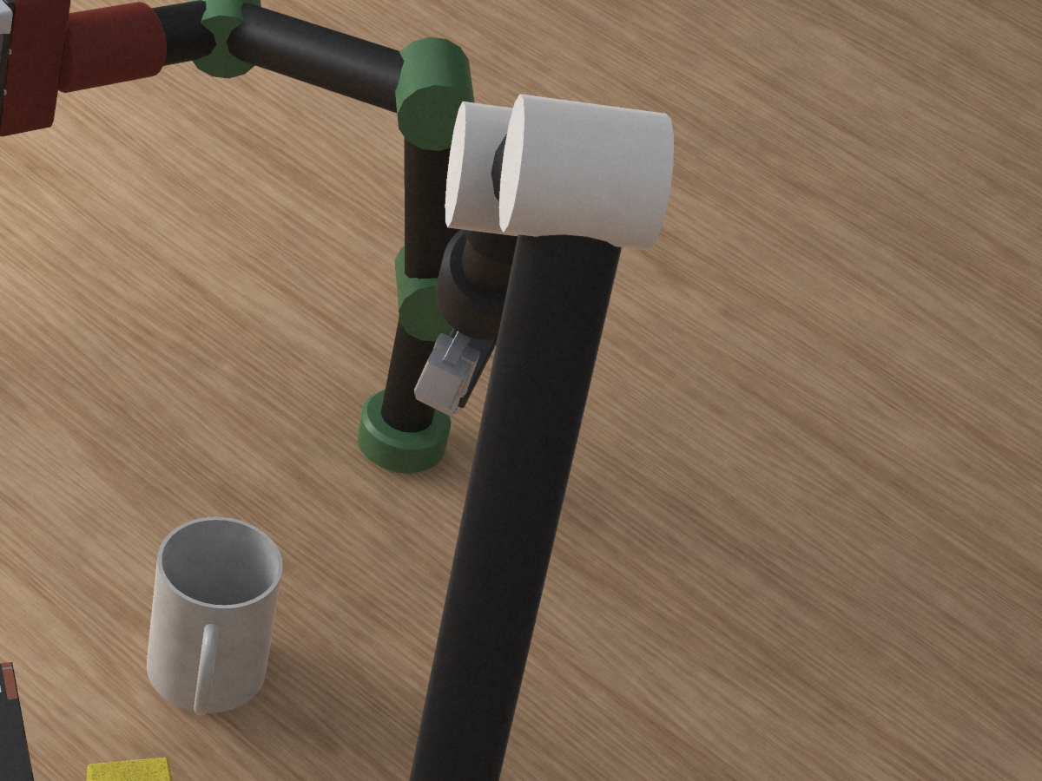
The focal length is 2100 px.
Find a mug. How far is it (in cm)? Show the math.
Pixel: (210, 638)
Endpoints: (204, 714), (224, 517)
Span in the image = √((224 − 204)² + (714 − 517)²) = 198 px
True span ≈ 14.2 cm
Depth = focal length × true span ÷ span in the image = 2100 × 14.2 ÷ 198 = 150.6 cm
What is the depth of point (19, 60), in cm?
149.5
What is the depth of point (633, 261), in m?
2.004
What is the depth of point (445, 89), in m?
1.483
